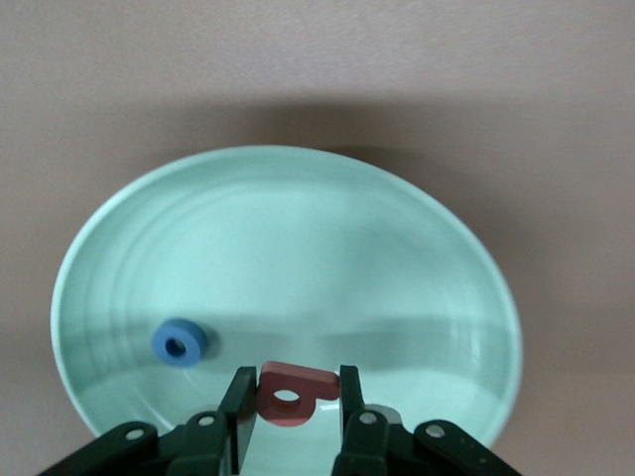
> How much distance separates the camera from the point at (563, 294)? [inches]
roughly 6.8 inches
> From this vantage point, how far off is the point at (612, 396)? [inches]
roughly 7.6 inches
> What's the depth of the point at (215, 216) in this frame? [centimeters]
roughly 16.2 centimeters
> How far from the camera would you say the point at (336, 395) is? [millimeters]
roughly 150 millimeters
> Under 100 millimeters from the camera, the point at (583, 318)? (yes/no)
no
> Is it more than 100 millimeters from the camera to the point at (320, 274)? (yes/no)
yes
